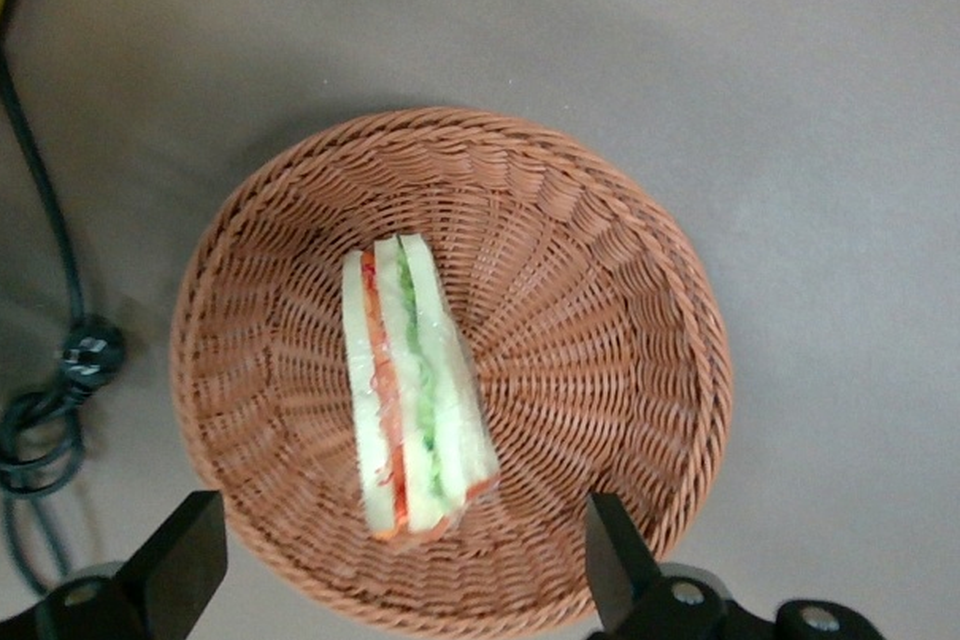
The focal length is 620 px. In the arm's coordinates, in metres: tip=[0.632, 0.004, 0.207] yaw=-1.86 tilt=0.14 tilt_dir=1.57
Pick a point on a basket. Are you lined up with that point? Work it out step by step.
Basket: pixel (611, 343)
Going straight down, the gripper lands at: (466, 357)
Offset right in the picture: about 0.074 m
Offset up in the picture: about -0.007 m (measured parallel to the ground, though from here the point appears above the landing spot)
Picture right, in the arm's axes = (cos(yaw), sin(yaw)) = (cos(-1.86), sin(-1.86)) = (-0.285, -0.958)
Picture up, in the arm's axes = (-sin(yaw), cos(yaw)) = (0.958, -0.285)
Move = offset right * picture right + offset up * picture up = 0.074 * (-0.285, -0.958) + (-0.007) * (0.958, -0.285) = (-0.028, -0.069) m
Target = tip + move = (0.632, 0.004) + (-0.028, -0.069) = (0.604, -0.065) m
Length of the move = sqrt((-0.028)^2 + (-0.069)^2) = 0.074 m
Lined up (within 0.02 m)? 0.074 >= 0.02, so no
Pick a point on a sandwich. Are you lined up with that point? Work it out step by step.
Sandwich: pixel (408, 391)
Going straight down, the gripper lands at: (466, 357)
Offset right in the picture: about -0.023 m
Offset up in the picture: about -0.010 m
Picture right, in the arm's axes = (cos(yaw), sin(yaw)) = (cos(-1.86), sin(-1.86)) = (-0.285, -0.958)
Picture up, in the arm's axes = (-sin(yaw), cos(yaw)) = (0.958, -0.285)
Move = offset right * picture right + offset up * picture up = -0.023 * (-0.285, -0.958) + (-0.010) * (0.958, -0.285) = (-0.003, 0.025) m
Target = tip + move = (0.632, 0.004) + (-0.003, 0.025) = (0.629, 0.029) m
Length of the move = sqrt((-0.003)^2 + 0.025^2) = 0.025 m
Lined up (within 0.02 m)? 0.025 >= 0.02, so no
